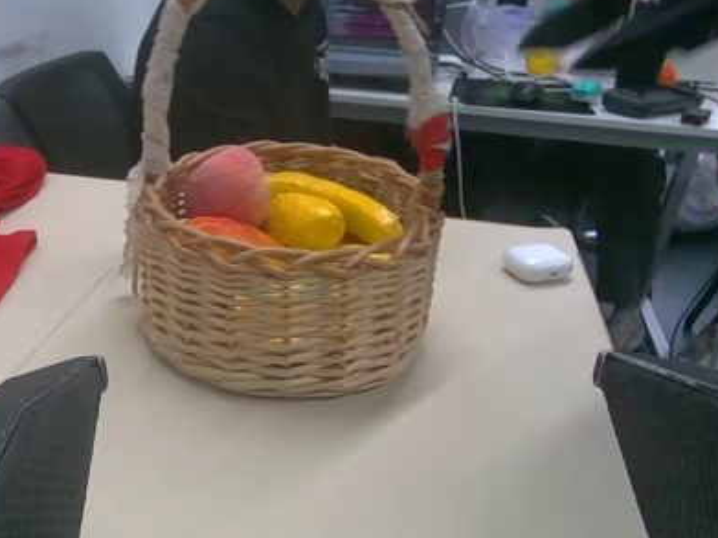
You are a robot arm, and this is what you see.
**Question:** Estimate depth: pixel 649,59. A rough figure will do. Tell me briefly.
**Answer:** Estimated at 38 centimetres.

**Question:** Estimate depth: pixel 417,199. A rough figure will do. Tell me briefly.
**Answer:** Estimated at 45 centimetres.

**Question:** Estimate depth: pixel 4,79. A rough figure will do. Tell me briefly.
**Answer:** Estimated at 92 centimetres.

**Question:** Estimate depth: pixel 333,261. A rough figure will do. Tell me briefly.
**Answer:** Estimated at 40 centimetres.

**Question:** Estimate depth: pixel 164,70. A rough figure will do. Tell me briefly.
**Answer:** Estimated at 44 centimetres.

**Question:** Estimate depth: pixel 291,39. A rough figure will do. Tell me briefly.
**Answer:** Estimated at 97 centimetres.

